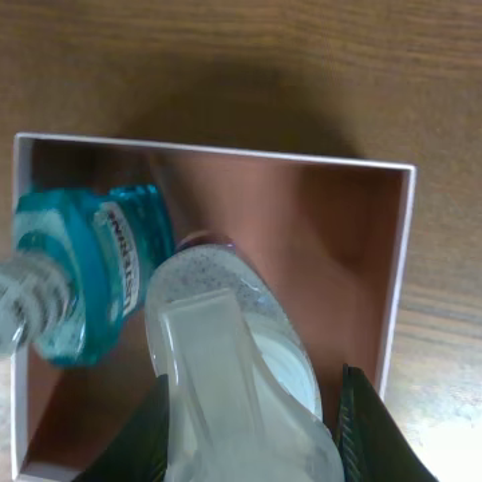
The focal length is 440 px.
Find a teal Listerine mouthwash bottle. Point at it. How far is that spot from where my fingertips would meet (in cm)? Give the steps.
Where the fingertips would meet: pixel (230, 399), depth: about 9.5 cm
Teal Listerine mouthwash bottle: pixel (52, 296), depth: about 15.3 cm
Forward = object depth - fingertip depth = 15.3 - 9.5 = 5.8 cm
Right of the fingertips: about -6.3 cm
Down from the fingertips: about -1.5 cm
Total distance = sqrt(forward^2 + right^2 + down^2) = sqrt(5.8^2 + (-6.3)^2 + (-1.5)^2) = 8.7 cm
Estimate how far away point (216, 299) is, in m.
0.092
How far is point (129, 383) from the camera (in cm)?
32.1
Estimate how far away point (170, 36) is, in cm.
28.7
